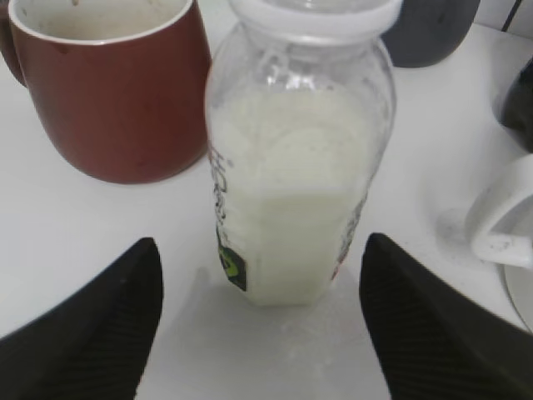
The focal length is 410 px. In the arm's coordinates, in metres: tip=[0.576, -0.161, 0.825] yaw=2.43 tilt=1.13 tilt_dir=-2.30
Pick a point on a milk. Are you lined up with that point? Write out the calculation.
Milk: at (296, 179)
Spot straight below the gripper: (259, 340)
Error right in the image ≈ 0.009 m
Error up in the image ≈ 0.011 m
Image right, in the arm's axes = (cos(yaw), sin(yaw)) = (cos(2.43), sin(2.43)) = (-0.757, 0.653)
Image up, in the arm's axes = (-sin(yaw), cos(yaw)) = (-0.653, -0.757)
Move = error right * image right + error up * image up = 0.009 * (-0.757, 0.653) + 0.011 * (-0.653, -0.757) = (-0.014, -0.002) m
New position = tip + move = (0.576, -0.161) + (-0.014, -0.002) = (0.562, -0.163) m
Length of the move = sqrt((-0.014)^2 + (-0.002)^2) = 0.014 m
Lined up (within 0.02 m)? 0.014 < 0.02, so yes
